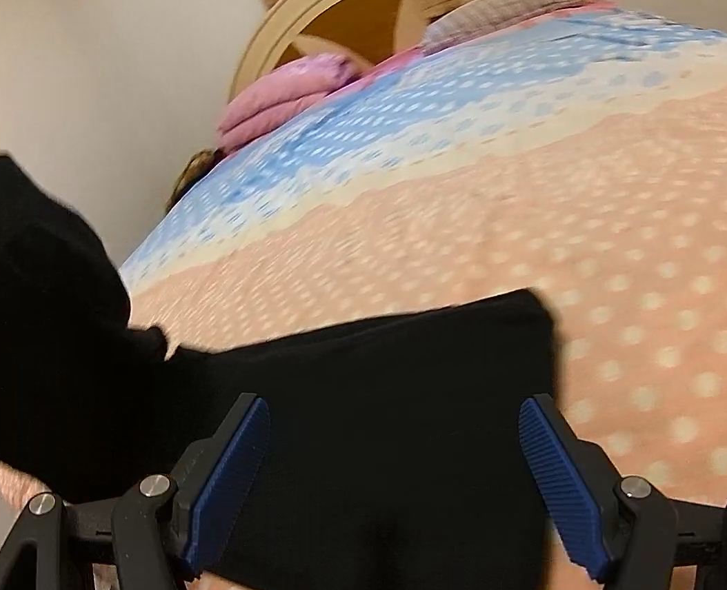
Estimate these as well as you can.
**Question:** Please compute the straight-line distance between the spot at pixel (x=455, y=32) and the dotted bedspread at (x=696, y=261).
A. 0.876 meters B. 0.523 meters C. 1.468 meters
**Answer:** C. 1.468 meters

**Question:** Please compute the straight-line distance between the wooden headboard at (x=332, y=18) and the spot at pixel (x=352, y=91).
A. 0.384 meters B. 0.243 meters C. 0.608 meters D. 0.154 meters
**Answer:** C. 0.608 meters

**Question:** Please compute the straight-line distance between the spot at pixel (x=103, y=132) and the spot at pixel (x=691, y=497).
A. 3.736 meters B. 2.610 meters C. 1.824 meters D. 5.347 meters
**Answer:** B. 2.610 meters

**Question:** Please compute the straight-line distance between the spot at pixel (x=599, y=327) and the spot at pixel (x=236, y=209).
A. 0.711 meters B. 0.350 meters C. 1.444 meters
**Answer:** A. 0.711 meters

